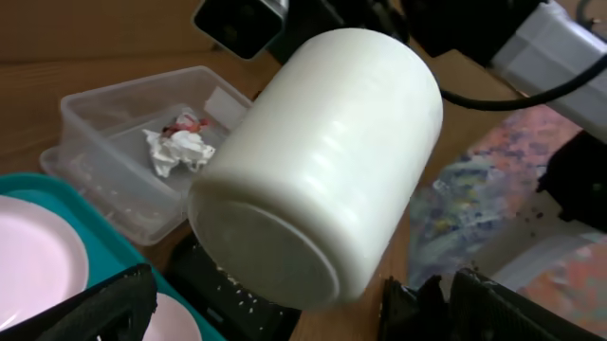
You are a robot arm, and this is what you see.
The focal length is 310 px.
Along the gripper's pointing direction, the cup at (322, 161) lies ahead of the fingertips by 0.6 cm.
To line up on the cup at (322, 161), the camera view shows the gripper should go up.
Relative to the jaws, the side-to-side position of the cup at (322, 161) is 0.6 cm to the right.
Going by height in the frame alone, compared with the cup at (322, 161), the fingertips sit lower.
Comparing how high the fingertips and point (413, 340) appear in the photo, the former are higher.
